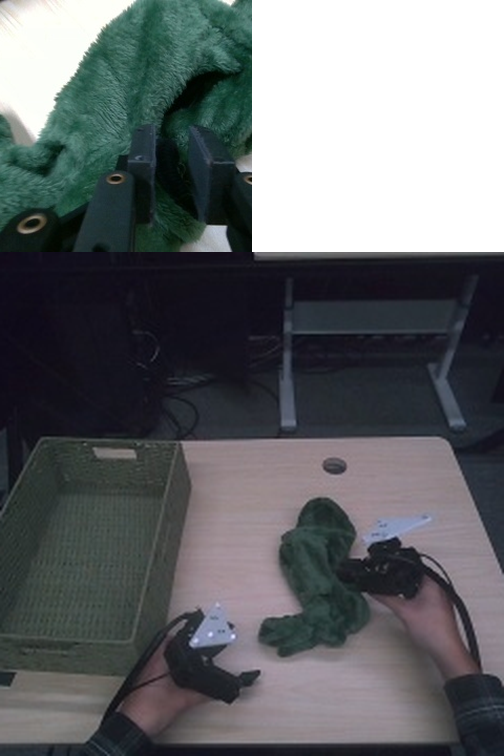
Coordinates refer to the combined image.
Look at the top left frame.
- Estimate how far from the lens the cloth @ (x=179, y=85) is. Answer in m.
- approximately 0.112 metres
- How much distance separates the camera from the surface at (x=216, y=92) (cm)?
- approximately 11.9 centimetres
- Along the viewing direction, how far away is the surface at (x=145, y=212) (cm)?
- approximately 7.4 centimetres
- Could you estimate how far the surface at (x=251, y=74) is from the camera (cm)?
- approximately 11.0 centimetres
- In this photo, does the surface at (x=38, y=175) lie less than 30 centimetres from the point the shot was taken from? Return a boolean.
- true
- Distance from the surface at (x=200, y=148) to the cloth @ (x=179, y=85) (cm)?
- approximately 4.4 centimetres
